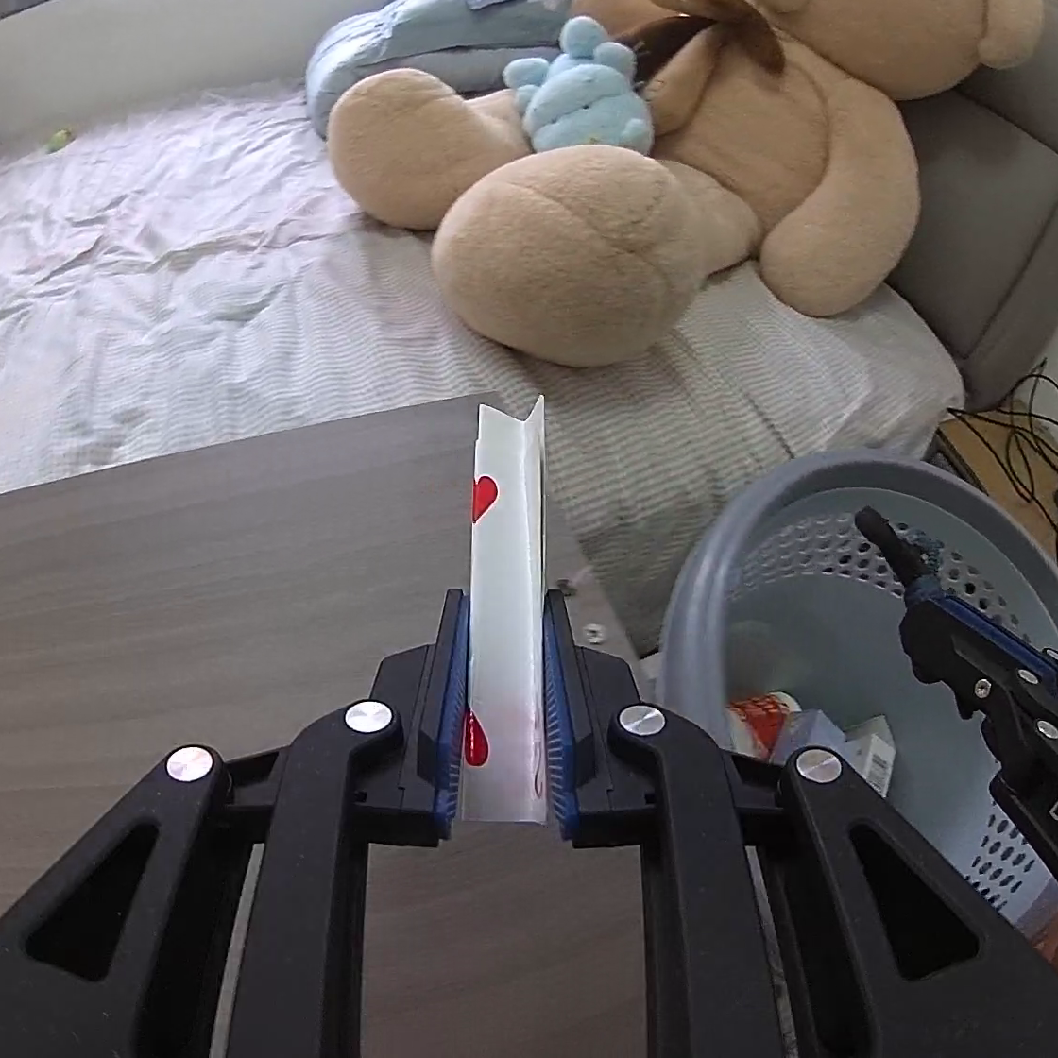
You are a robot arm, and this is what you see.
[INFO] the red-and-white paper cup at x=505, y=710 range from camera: 4in.
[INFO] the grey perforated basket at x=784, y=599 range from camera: 12in.
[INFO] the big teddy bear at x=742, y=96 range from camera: 24in.
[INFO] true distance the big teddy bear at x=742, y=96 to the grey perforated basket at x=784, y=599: 26in.
